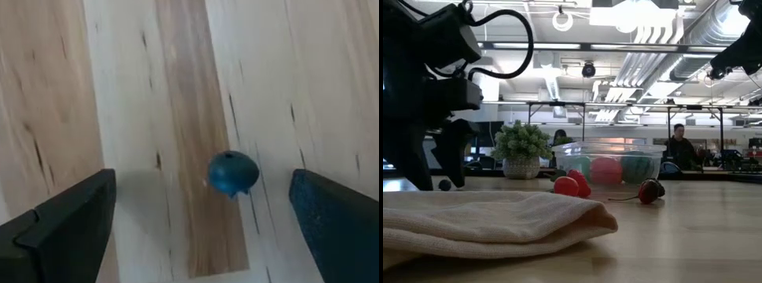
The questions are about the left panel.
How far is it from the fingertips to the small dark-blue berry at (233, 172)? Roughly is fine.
1 centimeter
